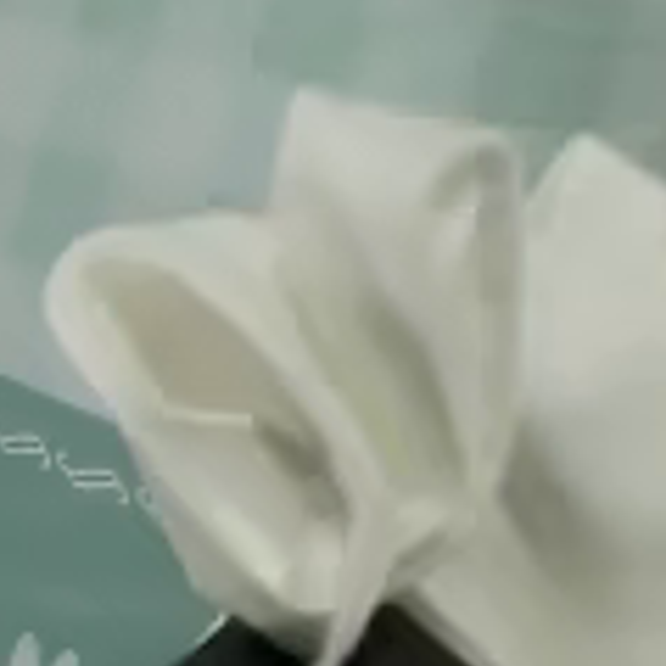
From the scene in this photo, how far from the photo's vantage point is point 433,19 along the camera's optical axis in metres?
0.365

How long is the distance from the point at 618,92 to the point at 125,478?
0.620 ft

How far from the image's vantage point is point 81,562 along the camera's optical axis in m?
0.407

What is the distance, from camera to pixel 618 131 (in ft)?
1.073

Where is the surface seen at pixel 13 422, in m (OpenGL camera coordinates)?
(-0.109, -0.031, -0.435)

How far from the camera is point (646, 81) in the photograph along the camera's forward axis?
32.6 cm

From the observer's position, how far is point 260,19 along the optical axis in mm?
401

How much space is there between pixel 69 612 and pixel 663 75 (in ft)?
0.791

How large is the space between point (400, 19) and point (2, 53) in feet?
0.558

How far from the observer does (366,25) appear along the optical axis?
14.87 inches

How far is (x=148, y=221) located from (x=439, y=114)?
107 mm

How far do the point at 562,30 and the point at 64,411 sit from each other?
20.0 centimetres

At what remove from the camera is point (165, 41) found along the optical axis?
0.422 m

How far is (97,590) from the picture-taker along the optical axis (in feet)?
1.317

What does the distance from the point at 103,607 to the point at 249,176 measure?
0.465ft

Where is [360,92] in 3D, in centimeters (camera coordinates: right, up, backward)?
(0.8, 7.0, -37.4)

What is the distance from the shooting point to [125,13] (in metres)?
0.434

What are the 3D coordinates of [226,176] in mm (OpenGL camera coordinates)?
(-33, 49, -398)
